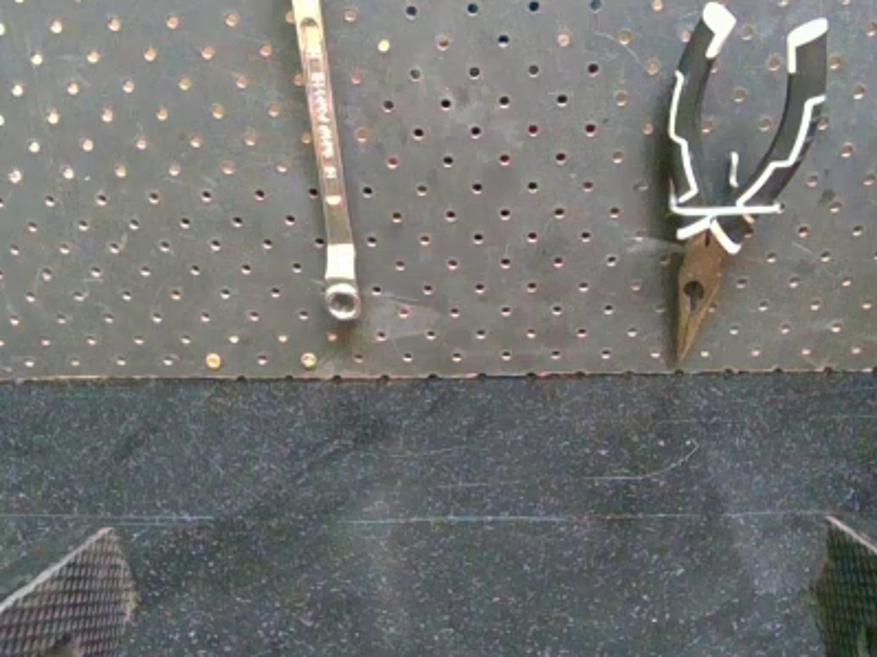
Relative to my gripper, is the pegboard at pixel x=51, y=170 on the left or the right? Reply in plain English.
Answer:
With the gripper as reference, the pegboard at pixel x=51, y=170 sits to the left.
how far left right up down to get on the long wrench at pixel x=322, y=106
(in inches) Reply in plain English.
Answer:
The gripper is lined up with the long wrench at pixel x=322, y=106 once it moves 2.8 inches to the left and 0.5 inches up.
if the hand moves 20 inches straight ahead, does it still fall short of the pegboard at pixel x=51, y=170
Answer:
No.
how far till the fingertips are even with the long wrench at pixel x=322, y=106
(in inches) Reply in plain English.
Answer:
Projected onto the approach axis, the distance from the fingertips to the long wrench at pixel x=322, y=106 comes to 9.3 inches.
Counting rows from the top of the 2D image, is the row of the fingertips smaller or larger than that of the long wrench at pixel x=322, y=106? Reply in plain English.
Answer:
The row number is larger for the fingertips.
